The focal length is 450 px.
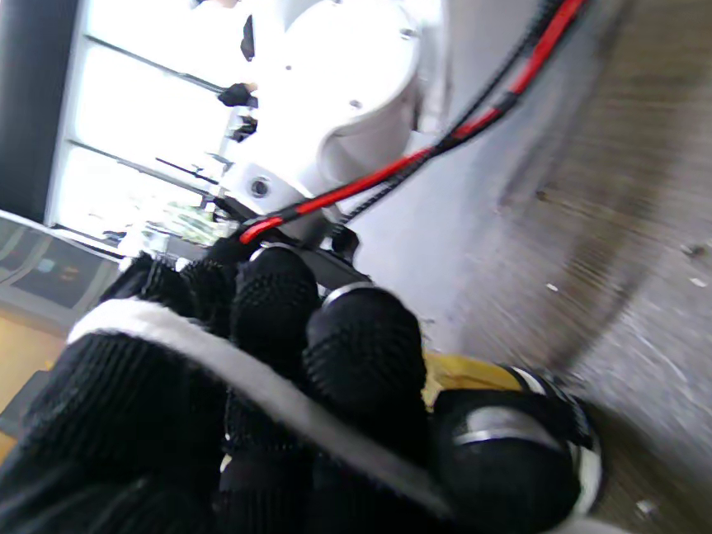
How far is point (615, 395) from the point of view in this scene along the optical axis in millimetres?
178

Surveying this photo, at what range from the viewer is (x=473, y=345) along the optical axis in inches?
10.34

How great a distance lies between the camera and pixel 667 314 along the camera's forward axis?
17.5 centimetres

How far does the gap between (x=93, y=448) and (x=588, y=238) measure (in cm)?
21.7

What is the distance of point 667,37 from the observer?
0.224 m

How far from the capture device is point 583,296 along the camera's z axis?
210 millimetres

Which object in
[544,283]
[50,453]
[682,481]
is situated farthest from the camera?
[544,283]

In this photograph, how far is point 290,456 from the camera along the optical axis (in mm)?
82

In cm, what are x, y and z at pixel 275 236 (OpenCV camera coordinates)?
(-4.7, -1.7, 25.2)

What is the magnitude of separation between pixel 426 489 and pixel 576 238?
189 mm

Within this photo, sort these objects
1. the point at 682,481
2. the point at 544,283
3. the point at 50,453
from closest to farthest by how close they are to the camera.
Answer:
the point at 50,453
the point at 682,481
the point at 544,283

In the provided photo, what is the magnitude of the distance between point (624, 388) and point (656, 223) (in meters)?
0.065

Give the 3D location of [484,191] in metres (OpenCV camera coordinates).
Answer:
(0.080, -0.049, 0.311)

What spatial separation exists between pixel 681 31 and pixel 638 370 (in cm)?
14.7

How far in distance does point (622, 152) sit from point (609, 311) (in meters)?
0.075

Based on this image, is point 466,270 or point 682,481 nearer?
point 682,481

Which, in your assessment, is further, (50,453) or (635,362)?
(635,362)

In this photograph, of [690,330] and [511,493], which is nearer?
[511,493]

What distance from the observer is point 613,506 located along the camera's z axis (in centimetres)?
16.4

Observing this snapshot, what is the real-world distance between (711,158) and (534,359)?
99 mm

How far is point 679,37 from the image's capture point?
0.218m

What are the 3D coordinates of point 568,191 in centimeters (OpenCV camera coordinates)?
(10.2, -3.7, 24.3)

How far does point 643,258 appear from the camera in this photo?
192 mm
